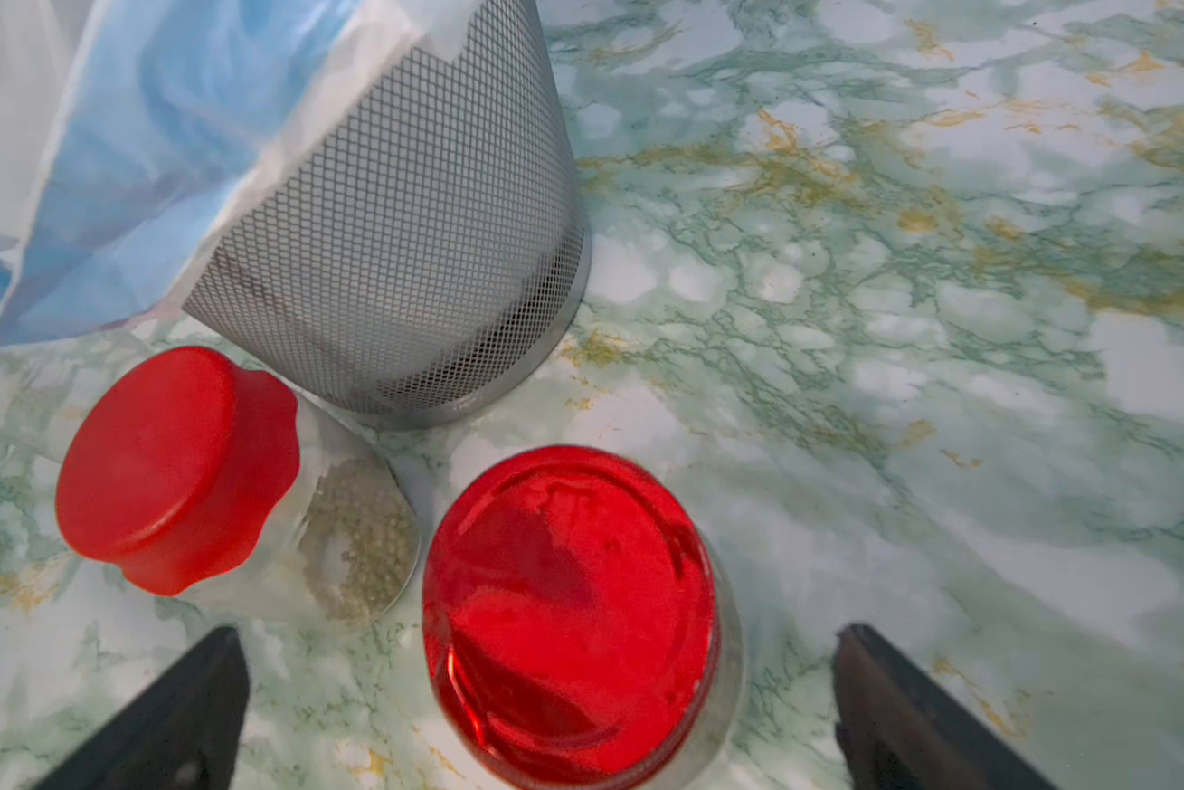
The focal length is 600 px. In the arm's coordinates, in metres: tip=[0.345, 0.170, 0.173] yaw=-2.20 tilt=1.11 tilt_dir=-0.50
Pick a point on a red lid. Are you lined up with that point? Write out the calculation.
Red lid: pixel (572, 637)
Spot straight below the gripper: (571, 687)
Error right in the image ≈ 0.001 m
Error up in the image ≈ 0.008 m
Image right, in the arm's axes = (cos(yaw), sin(yaw)) = (cos(-2.20), sin(-2.20)) = (-0.589, -0.808)
Image up, in the arm's axes = (-sin(yaw), cos(yaw)) = (0.808, -0.589)
Move = error right × image right + error up × image up = 0.001 × (-0.589, -0.808) + 0.008 × (0.808, -0.589) = (0.006, -0.006) m
Goal = tip + move = (0.345, 0.170) + (0.006, -0.006) = (0.351, 0.164) m
Length of the move = √(0.006² + (-0.006)²) = 0.008 m
Lined up (within 0.02 m)? 0.008 < 0.02, so yes
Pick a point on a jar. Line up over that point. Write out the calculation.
Jar: pixel (246, 509)
Spot straight below the gripper: (571, 687)
Error right in the image ≈ -0.103 m
Error up in the image ≈ 0.048 m
Image right, in the arm's axes = (cos(yaw), sin(yaw)) = (cos(-2.20), sin(-2.20)) = (-0.589, -0.808)
Image up, in the arm's axes = (-sin(yaw), cos(yaw)) = (0.808, -0.589)
Move = error right × image right + error up × image up = -0.103 × (-0.589, -0.808) + 0.048 × (0.808, -0.589) = (0.099, 0.055) m
Goal = tip + move = (0.345, 0.170) + (0.099, 0.055) = (0.444, 0.225) m
Length of the move = √(0.099² + 0.055²) = 0.113 m
Lined up before moving (within 0.02 m)? 0.113 ≥ 0.02, so no
